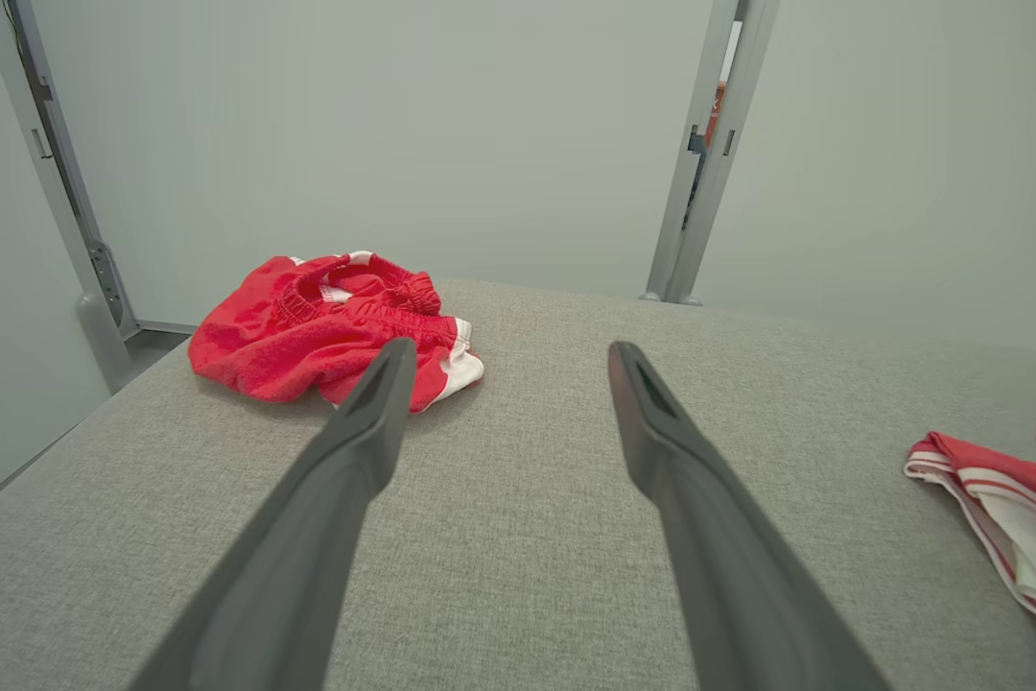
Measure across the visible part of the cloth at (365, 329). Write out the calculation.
Real size ≈ 18.1 cm
Endpoints: (208, 318), (469, 337)
Size in pixels = √((469 - 208)² + (337 - 318)²) = 262 px
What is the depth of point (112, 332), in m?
0.658
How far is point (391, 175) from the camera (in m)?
0.713
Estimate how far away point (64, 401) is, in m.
0.609
